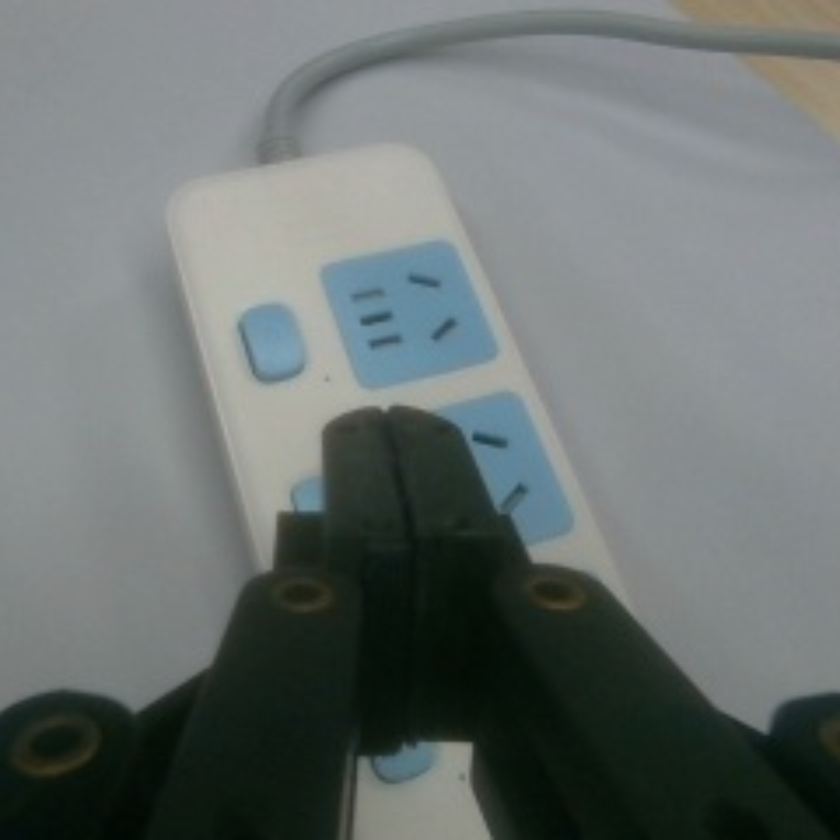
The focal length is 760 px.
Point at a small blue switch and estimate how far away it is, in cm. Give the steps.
Position in the image: (271, 323)
Opposite edges: (245, 350), (299, 334)
Size in pixels = sqrt((299 - 245)**2 + (350 - 334)**2) = 56 px
Physical size ~ 1.3 cm
Distance from the camera = focal length * physical size / size in pixels = 760 * 1.3 / 56 = 17.6 cm
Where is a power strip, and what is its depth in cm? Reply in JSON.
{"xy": [348, 320], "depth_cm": 17.5}
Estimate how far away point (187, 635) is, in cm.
17.4
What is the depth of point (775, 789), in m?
0.050
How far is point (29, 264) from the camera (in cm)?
20.9
